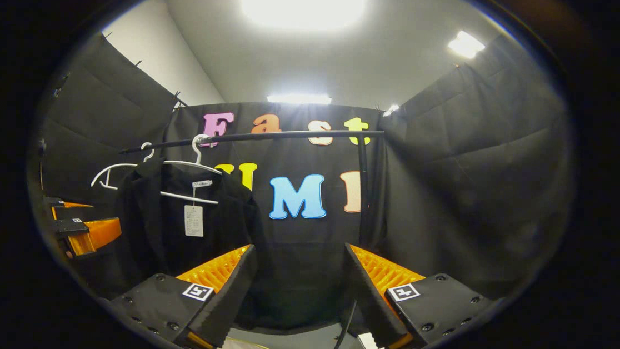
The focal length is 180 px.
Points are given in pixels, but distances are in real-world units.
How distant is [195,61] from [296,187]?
2644 mm

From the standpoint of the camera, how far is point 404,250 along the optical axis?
30.88 inches

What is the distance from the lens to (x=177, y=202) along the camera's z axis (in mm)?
354

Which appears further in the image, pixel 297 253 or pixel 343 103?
pixel 343 103

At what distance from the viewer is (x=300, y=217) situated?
1.059 meters

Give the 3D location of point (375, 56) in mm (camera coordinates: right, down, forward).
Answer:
(932, -1814, 1814)

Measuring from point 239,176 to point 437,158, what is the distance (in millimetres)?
1165

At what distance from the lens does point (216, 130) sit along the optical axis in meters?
1.197

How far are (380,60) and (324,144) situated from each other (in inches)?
75.48

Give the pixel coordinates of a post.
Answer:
(364, 189)

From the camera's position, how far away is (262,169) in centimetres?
114.5

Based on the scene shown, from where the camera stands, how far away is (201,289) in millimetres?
61

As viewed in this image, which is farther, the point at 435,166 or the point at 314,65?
the point at 314,65

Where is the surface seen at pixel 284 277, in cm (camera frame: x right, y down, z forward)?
(-13.9, 68.3, 87.1)

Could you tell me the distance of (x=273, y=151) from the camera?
3.913ft

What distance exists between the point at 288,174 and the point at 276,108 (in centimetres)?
64.0

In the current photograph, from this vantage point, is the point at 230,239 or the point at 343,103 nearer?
the point at 230,239

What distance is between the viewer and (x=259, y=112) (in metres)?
1.301
